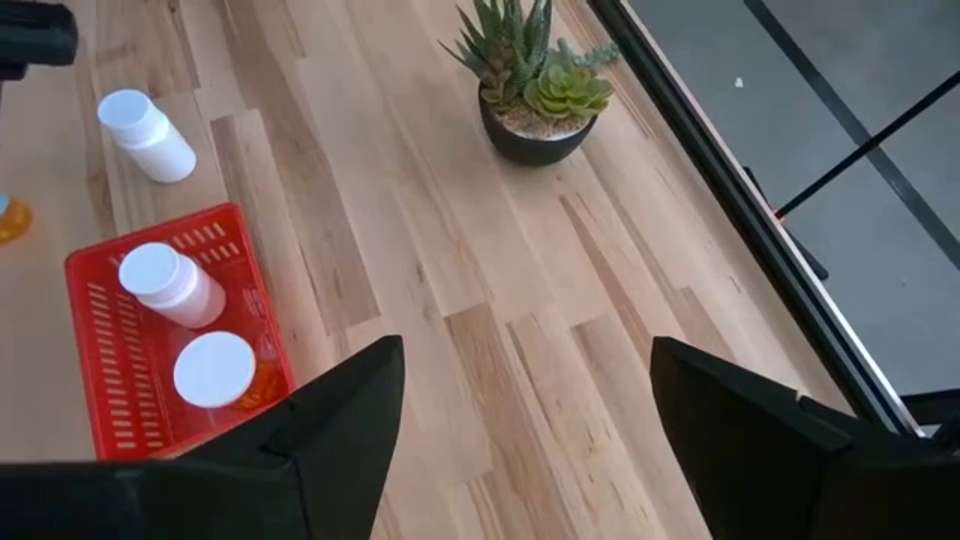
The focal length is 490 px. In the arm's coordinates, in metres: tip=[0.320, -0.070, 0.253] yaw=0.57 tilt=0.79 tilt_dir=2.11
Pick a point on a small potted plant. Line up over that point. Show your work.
Small potted plant: at (542, 95)
Spot straight below the gripper: (489, 451)
Error right in the image ~ 0.039 m
Error up in the image ~ 0.257 m
Image right, in the arm's axes = (cos(yaw), sin(yaw)) = (cos(0.57), sin(0.57)) = (0.842, 0.540)
Image up, in the arm's axes = (-sin(yaw), cos(yaw)) = (-0.540, 0.842)
Move = error right * image right + error up * image up = 0.039 * (0.842, 0.540) + 0.257 * (-0.540, 0.842) = (-0.106, 0.237) m
Goal = tip + move = (0.320, -0.070) + (-0.106, 0.237) = (0.214, 0.167) m
Length of the move = sqrt((-0.106)**2 + 0.237**2) = 0.260 m
Lined up to begin with (within 0.02 m)? 0.260 >= 0.02, so no
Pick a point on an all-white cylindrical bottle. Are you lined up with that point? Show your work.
All-white cylindrical bottle: at (144, 134)
Spot straight below the gripper: (489, 451)
Error right in the image ~ -0.259 m
Error up in the image ~ 0.213 m
Image right, in the arm's axes = (cos(yaw), sin(yaw)) = (cos(0.57), sin(0.57)) = (0.842, 0.540)
Image up, in the arm's axes = (-sin(yaw), cos(yaw)) = (-0.540, 0.842)
Move = error right * image right + error up * image up = -0.259 * (0.842, 0.540) + 0.213 * (-0.540, 0.842) = (-0.333, 0.039) m
Goal = tip + move = (0.320, -0.070) + (-0.333, 0.039) = (-0.013, -0.031) m
Length of the move = sqrt((-0.333)**2 + 0.039**2) = 0.335 m
Lined up (within 0.02 m)? 0.335 >= 0.02, so no
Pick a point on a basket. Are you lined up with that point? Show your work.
Basket: at (147, 425)
Spot straight below the gripper: (489, 451)
Error right in the image ~ -0.227 m
Error up in the image ~ 0.011 m
Image right, in the arm's axes = (cos(yaw), sin(yaw)) = (cos(0.57), sin(0.57)) = (0.842, 0.540)
Image up, in the arm's axes = (-sin(yaw), cos(yaw)) = (-0.540, 0.842)
Move = error right * image right + error up * image up = -0.227 * (0.842, 0.540) + 0.011 * (-0.540, 0.842) = (-0.197, -0.113) m
Goal = tip + move = (0.320, -0.070) + (-0.197, -0.113) = (0.123, -0.183) m
Length of the move = sqrt((-0.197)**2 + (-0.113)**2) = 0.227 m
Lined up (within 0.02 m)? 0.227 >= 0.02, so no
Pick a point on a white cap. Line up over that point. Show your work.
White cap: at (215, 368)
Spot straight below the gripper: (489, 451)
Error right in the image ~ -0.168 m
Error up in the image ~ 0.039 m
Image right, in the arm's axes = (cos(yaw), sin(yaw)) = (cos(0.57), sin(0.57)) = (0.842, 0.540)
Image up, in the arm's axes = (-sin(yaw), cos(yaw)) = (-0.540, 0.842)
Move = error right * image right + error up * image up = -0.168 * (0.842, 0.540) + 0.039 * (-0.540, 0.842) = (-0.163, -0.058) m
Goal = tip + move = (0.320, -0.070) + (-0.163, -0.058) = (0.157, -0.128) m
Length of the move = sqrt((-0.163)**2 + (-0.058)**2) = 0.173 m
Lined up to begin with (within 0.02 m)? 0.173 >= 0.02, so no
